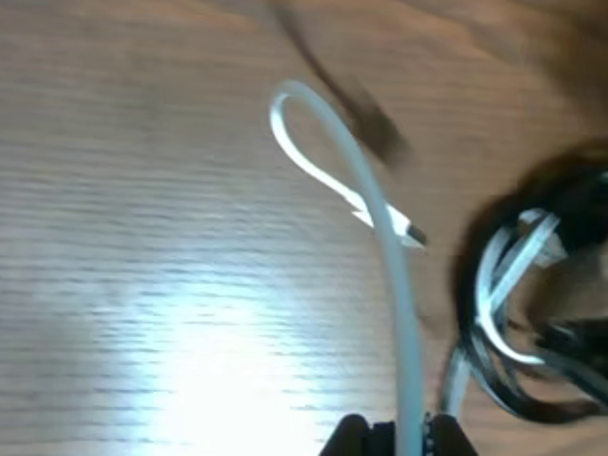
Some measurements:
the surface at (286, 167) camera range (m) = 0.234
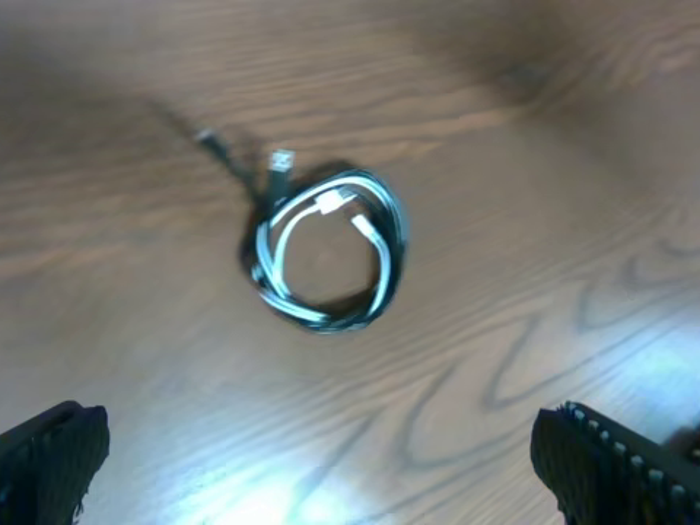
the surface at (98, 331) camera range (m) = 0.293
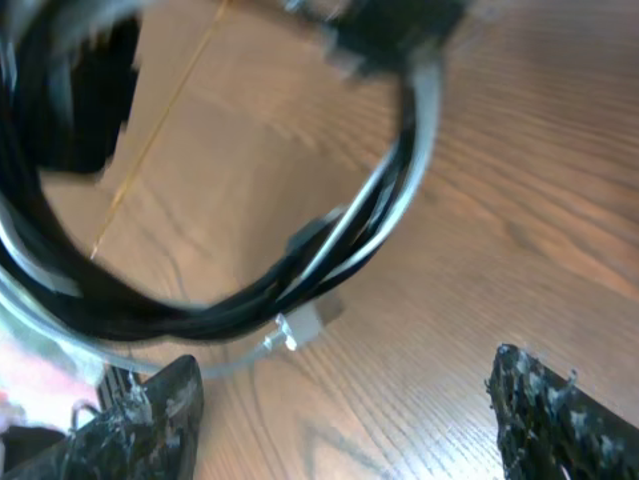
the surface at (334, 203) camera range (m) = 0.436
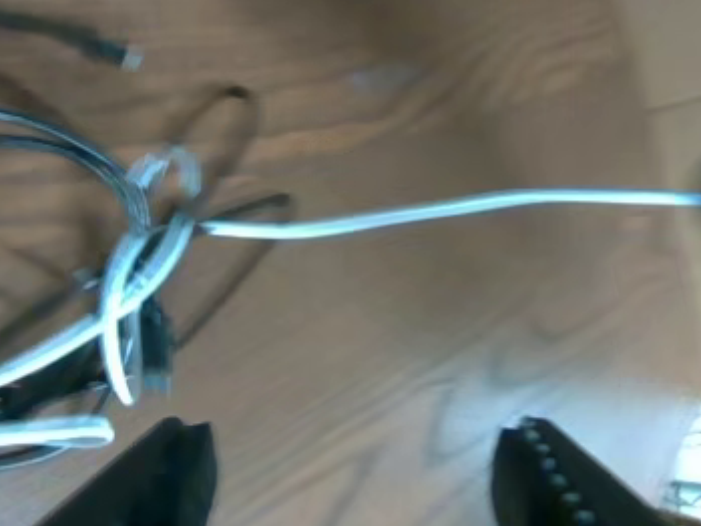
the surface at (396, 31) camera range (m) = 0.475
